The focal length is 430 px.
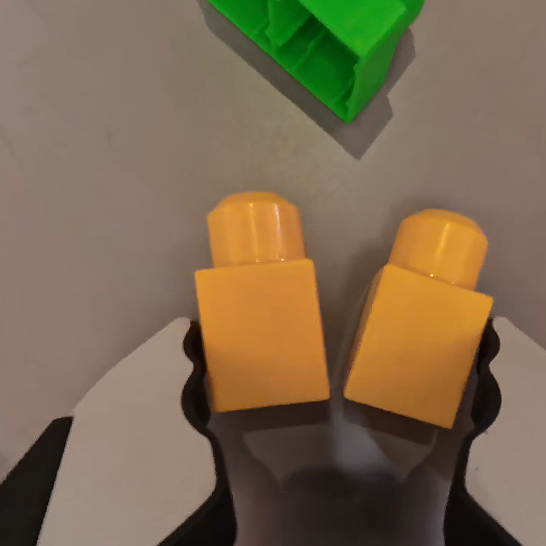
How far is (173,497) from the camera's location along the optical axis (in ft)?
0.22

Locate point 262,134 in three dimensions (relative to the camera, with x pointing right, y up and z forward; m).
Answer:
(-0.001, 0.043, 0.153)

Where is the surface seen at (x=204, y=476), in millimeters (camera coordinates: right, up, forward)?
(-11, -36, 71)

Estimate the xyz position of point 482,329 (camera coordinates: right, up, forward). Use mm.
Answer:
(57, -16, 106)

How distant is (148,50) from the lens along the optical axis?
0.16m

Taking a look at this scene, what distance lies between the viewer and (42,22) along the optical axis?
0.17m

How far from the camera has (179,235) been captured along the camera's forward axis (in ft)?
0.50

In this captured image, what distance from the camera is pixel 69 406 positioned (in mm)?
150

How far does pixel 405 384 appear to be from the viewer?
10.9 centimetres

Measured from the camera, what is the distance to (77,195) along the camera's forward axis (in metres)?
0.16

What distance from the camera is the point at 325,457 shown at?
0.451 feet

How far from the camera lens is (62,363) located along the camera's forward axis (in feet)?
0.50
